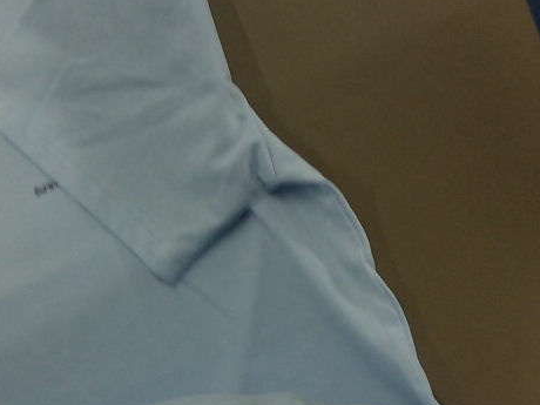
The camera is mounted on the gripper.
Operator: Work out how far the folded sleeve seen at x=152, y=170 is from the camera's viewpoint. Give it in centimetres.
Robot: Approximately 31.8 cm.
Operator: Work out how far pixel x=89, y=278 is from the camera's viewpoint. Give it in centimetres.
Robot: Approximately 33.4 cm.
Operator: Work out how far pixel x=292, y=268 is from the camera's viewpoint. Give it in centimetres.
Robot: Approximately 30.0 cm.
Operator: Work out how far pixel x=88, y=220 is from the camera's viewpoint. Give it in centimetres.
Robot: Approximately 33.1 cm.
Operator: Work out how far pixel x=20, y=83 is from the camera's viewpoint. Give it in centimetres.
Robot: Approximately 33.1 cm.
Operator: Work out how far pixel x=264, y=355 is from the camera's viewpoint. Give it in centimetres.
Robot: Approximately 30.7 cm.
